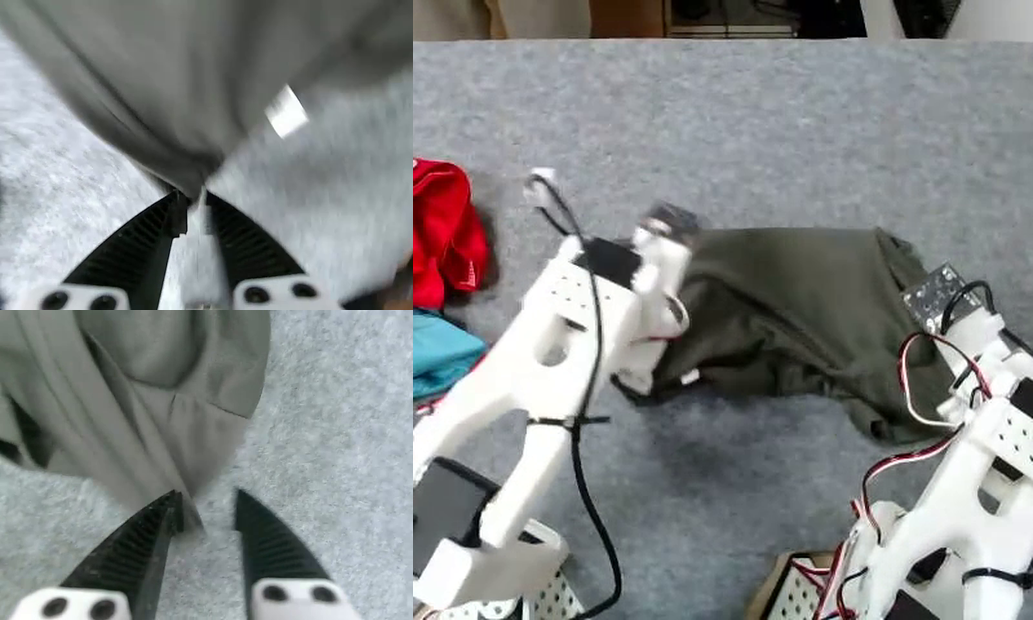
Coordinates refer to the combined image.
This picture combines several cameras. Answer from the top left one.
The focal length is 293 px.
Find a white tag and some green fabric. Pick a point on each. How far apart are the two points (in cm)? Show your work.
White tag: pixel (286, 111), depth: about 16.0 cm
Green fabric: pixel (181, 97), depth: about 15.4 cm
Gap across the image: about 5.7 cm
Depth gap = 16.0 - 15.4 = 0.6 cm
Distance = sqrt(gap across the image^2 + depth gap^2) = sqrt(5.7^2 + 0.6^2) = 5.7 cm
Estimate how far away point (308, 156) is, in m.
0.174
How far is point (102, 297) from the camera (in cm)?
7.2
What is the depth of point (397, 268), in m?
0.217
